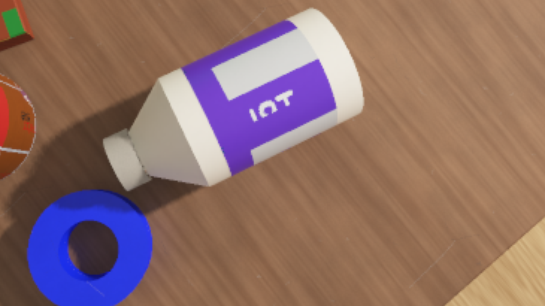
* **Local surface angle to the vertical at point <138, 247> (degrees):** 90 deg
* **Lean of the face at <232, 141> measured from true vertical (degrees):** 59 deg
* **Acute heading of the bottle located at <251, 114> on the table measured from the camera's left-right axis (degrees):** 26 deg
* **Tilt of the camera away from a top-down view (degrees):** 8 deg
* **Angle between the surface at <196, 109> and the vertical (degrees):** 82 deg
